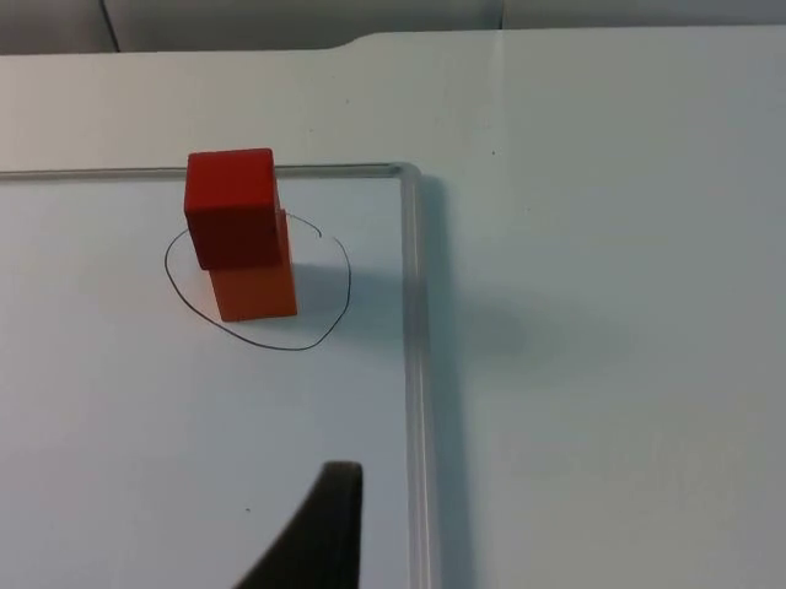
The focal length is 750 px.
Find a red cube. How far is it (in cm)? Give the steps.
Pixel: (230, 184)
Opposite edges: (228, 151), (235, 268)
Size in pixels = sqrt((235 - 228)^2 + (268 - 151)^2) = 117 px
True size: about 6.8 cm
Distance from the camera = focal length * true size / size in pixels = 750 * 6.8 / 117 = 43.6 cm
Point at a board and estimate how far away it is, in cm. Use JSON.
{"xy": [165, 441], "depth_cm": 42.9}
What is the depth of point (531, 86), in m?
0.667
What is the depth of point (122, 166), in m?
0.604
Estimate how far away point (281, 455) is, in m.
0.422
